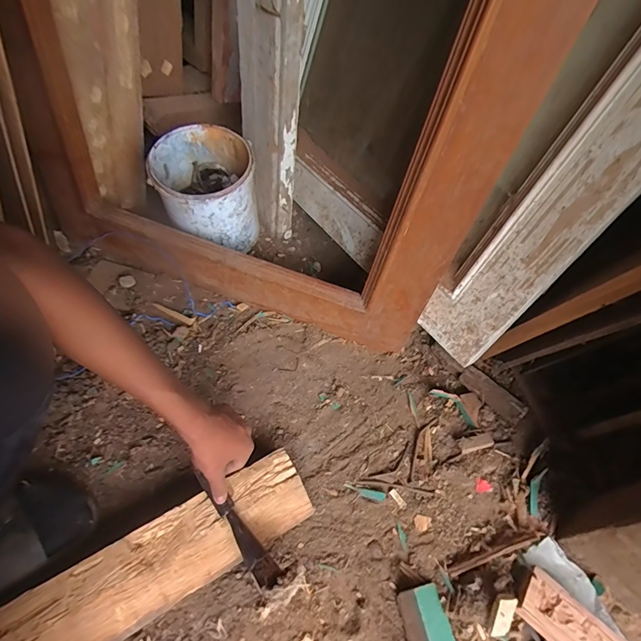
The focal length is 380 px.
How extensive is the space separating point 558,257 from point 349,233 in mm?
366

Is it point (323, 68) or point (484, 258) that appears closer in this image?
point (484, 258)

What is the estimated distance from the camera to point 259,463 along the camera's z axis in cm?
53.4

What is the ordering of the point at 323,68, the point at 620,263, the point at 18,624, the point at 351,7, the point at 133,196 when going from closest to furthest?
the point at 18,624 → the point at 620,263 → the point at 351,7 → the point at 323,68 → the point at 133,196

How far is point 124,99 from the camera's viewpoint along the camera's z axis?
0.673 m

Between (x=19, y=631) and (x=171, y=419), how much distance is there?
0.280 metres

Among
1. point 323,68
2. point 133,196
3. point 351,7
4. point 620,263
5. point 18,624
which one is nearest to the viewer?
point 18,624

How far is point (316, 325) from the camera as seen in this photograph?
724mm

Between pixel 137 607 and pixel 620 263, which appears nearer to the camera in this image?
pixel 137 607

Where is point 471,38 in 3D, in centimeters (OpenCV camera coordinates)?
(14.6, -27.3, 37.0)

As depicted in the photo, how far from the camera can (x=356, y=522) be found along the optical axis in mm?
548

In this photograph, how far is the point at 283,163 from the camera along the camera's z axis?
2.329 ft

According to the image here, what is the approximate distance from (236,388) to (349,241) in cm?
35.2

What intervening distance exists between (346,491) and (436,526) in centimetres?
13.9

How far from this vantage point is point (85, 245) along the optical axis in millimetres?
740

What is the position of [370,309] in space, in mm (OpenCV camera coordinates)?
(85, -19, 652)

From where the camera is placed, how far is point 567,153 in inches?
17.78

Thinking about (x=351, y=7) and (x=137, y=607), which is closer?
(x=137, y=607)

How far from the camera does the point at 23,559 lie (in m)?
0.450

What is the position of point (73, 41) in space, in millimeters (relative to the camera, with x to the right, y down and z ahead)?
(-358, -404, 554)

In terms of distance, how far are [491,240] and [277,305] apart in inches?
14.92

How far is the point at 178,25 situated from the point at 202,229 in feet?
1.512

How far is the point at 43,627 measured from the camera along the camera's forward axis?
411 millimetres
